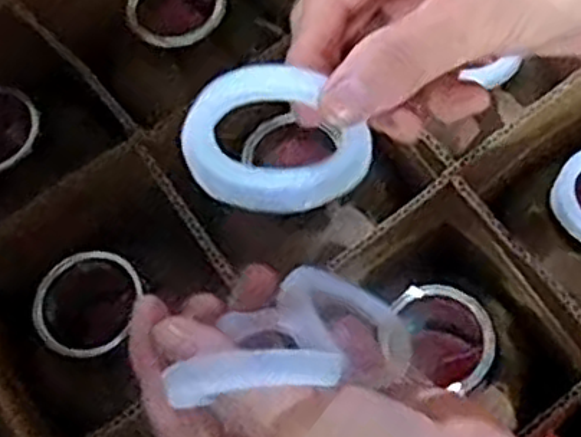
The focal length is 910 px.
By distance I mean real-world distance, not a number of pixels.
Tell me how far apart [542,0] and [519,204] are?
22.0cm

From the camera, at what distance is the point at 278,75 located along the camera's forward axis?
275 millimetres

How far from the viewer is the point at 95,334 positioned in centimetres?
42.9

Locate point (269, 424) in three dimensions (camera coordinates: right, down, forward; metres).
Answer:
(-0.006, 0.064, 0.285)

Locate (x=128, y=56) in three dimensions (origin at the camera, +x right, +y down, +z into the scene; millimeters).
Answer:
(-90, -91, 519)

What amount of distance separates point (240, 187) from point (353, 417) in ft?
0.278

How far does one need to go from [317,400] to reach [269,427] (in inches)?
0.67

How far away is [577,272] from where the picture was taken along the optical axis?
17.61 inches

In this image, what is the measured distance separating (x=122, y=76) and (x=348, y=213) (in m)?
0.152

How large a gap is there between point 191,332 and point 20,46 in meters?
0.267

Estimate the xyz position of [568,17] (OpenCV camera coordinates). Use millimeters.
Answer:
(85, -61, 269)

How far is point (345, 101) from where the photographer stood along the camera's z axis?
0.882 ft

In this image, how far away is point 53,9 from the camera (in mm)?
505

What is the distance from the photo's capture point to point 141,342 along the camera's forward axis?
1.015 feet

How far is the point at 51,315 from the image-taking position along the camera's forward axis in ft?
1.395

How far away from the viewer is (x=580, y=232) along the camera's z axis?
0.412 meters

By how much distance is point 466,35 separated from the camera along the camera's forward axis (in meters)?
0.270

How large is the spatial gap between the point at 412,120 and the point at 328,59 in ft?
0.111
